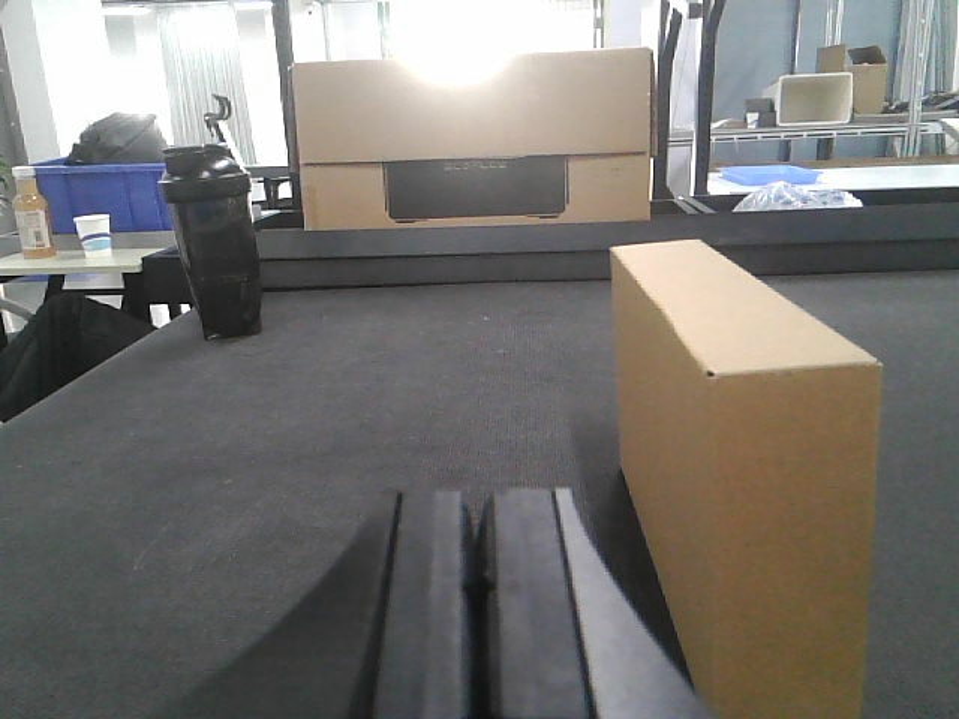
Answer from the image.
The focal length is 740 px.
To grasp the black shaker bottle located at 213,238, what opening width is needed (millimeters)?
76 millimeters.
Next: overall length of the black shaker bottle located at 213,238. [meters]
0.202 meters.
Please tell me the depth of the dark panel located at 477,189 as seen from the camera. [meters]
0.980 meters.
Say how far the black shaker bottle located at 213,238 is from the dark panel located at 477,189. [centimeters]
36.3 centimeters.
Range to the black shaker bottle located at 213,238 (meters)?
0.764 meters.
